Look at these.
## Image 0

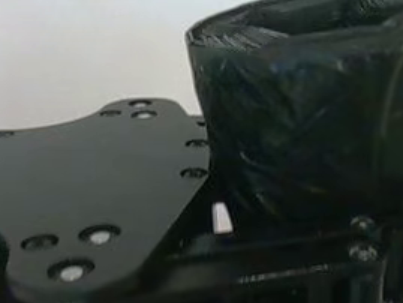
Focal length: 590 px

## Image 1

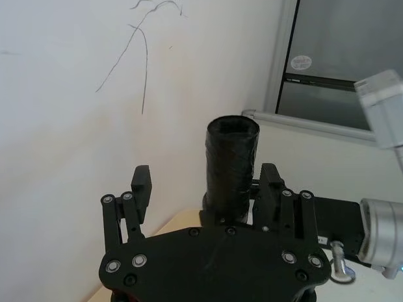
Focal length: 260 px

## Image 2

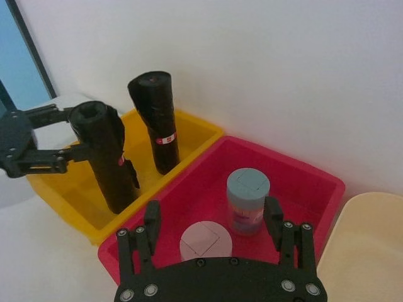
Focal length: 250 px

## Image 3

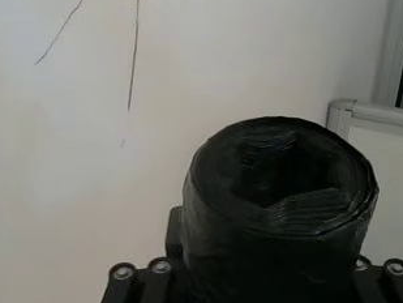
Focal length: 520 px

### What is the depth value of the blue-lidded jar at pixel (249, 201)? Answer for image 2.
270 mm

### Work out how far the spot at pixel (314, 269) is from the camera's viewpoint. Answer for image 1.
107 mm

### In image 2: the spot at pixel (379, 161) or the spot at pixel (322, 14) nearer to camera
the spot at pixel (322, 14)

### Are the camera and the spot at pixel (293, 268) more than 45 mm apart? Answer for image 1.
yes

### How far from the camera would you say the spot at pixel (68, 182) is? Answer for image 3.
314 mm

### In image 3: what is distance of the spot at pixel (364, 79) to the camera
915 mm

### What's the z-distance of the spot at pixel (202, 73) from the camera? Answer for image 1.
456 mm

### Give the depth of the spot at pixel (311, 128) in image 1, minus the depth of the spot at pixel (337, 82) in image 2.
444 mm

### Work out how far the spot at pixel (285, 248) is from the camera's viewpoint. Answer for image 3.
115 mm

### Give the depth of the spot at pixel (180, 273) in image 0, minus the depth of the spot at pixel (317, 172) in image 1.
-662 mm

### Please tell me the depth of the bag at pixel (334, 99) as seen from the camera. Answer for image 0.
85 mm

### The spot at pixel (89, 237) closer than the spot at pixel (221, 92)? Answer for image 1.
yes

